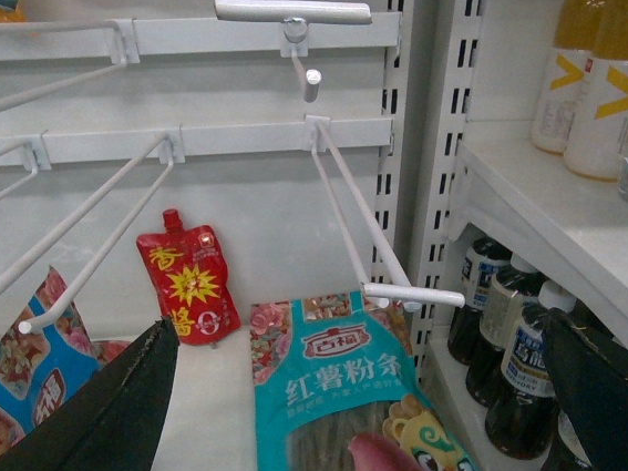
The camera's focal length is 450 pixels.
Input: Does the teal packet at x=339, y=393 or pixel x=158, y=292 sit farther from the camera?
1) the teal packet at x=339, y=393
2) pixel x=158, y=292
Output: 2) pixel x=158, y=292
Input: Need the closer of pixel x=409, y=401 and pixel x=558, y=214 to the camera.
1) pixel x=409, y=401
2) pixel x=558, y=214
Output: 2) pixel x=558, y=214
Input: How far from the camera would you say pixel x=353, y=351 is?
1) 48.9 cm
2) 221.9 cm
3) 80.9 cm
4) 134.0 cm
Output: 1) 48.9 cm
